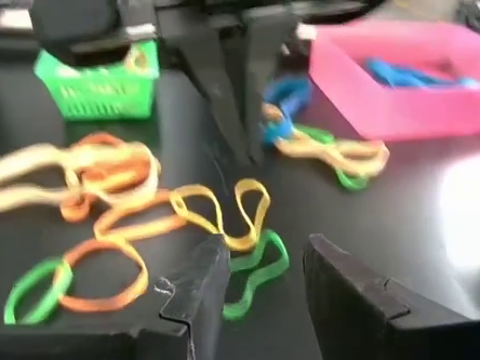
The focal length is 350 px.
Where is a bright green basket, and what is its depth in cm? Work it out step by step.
Pixel: (103, 92)
Endpoints: (47, 89), (156, 79)
Span in pixels = sqrt((156 - 47)^2 + (89 - 79)^2) = 109 px
Actual span: about 10.5 cm
Depth = focal length * actual span / span in pixels = 350 * 10.5 / 109 = 33.7 cm
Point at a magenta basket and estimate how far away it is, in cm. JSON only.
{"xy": [391, 114], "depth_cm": 37.3}
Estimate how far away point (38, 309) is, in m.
0.214
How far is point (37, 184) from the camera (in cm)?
30.2
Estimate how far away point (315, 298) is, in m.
0.091
